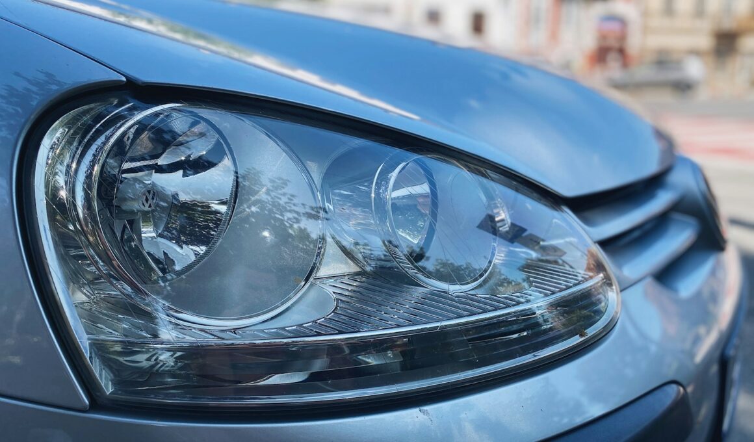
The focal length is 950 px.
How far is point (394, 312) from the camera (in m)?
0.693
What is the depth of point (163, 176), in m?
0.669
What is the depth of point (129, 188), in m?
0.661
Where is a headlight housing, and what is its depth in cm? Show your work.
Location: (299, 258)
Edge pixels: (37, 221), (616, 299)
Span in pixels = sqrt((616 - 37)^2 + (299 - 221)^2) = 584 px
True span ≈ 42.0 cm
Depth = focal length * true span / span in pixels = 950 * 42.0 / 584 = 68.3 cm
